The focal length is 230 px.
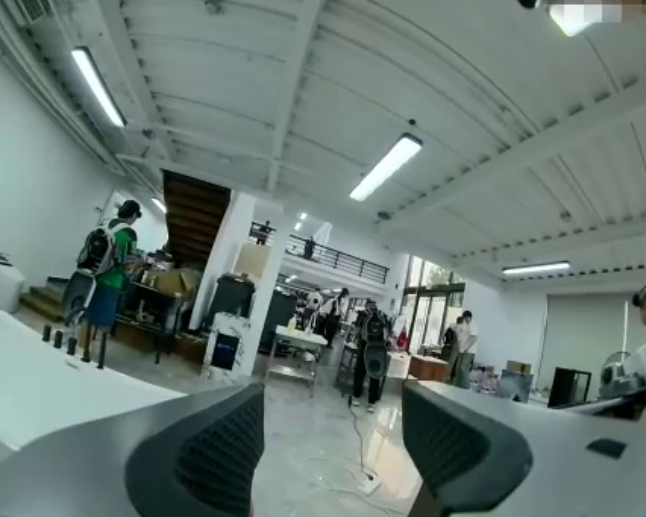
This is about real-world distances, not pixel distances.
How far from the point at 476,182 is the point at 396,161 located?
87.5 cm

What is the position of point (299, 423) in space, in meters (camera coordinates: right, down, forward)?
(-0.251, 1.639, 1.938)

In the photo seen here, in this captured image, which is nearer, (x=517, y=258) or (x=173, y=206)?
(x=517, y=258)

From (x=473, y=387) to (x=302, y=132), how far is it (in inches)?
221.59

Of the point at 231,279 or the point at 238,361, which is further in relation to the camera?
the point at 231,279

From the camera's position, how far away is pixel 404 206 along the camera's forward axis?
10.408ft

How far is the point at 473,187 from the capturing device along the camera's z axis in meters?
2.032

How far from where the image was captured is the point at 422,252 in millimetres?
4109

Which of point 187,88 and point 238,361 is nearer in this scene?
point 187,88

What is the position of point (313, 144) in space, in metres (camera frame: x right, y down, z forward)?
(-0.119, -1.299, 2.482)

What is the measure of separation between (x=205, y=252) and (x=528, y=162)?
5.398 m

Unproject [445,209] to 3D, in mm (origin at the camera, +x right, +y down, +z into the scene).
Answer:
(1688, -699, 2919)

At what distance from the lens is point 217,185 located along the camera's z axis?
12.486 ft

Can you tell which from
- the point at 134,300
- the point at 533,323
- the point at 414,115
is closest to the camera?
the point at 414,115

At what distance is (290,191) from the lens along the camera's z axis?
355.5cm

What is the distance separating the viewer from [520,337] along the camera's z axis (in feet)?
12.743

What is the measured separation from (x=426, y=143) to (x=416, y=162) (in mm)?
320

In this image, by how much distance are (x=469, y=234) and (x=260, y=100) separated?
135.21 inches

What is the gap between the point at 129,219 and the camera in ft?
6.219

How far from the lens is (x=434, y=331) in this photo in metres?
4.967

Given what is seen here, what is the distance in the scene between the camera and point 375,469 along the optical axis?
4.472 ft

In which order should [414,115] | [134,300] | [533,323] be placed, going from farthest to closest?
[533,323] → [134,300] → [414,115]

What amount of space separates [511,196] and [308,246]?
3.575 metres
